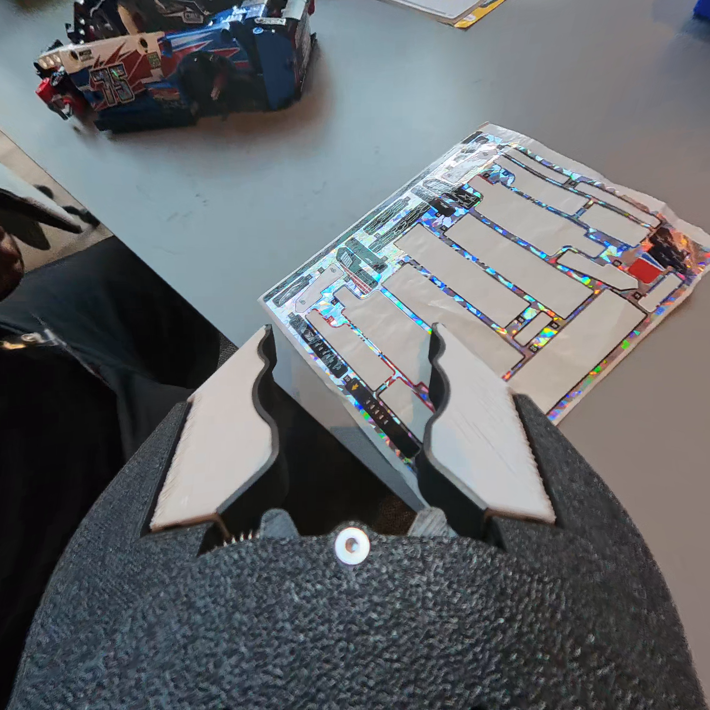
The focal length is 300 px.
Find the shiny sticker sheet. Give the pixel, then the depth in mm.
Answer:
(480,276), 169 mm

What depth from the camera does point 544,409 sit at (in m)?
0.140

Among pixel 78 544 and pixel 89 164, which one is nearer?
pixel 78 544

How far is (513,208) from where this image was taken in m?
0.181

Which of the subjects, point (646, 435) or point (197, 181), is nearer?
point (646, 435)

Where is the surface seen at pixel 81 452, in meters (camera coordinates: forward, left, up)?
(0.203, 0.186, -0.066)

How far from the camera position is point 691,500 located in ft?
0.391

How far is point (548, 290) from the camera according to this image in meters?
0.159

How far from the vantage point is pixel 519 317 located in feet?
0.514

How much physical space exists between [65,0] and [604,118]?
2.245ft

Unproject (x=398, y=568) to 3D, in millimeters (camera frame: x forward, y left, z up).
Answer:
(49, -7, -35)

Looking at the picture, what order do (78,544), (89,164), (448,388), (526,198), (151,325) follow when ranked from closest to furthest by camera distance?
(78,544)
(448,388)
(526,198)
(89,164)
(151,325)

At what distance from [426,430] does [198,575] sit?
0.057 meters

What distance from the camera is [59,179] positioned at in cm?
26.5

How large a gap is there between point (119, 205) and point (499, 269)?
0.290 m

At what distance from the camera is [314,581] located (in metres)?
0.047

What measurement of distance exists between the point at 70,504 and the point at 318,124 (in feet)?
1.045

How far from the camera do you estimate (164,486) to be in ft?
0.213

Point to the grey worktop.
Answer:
(238, 192)
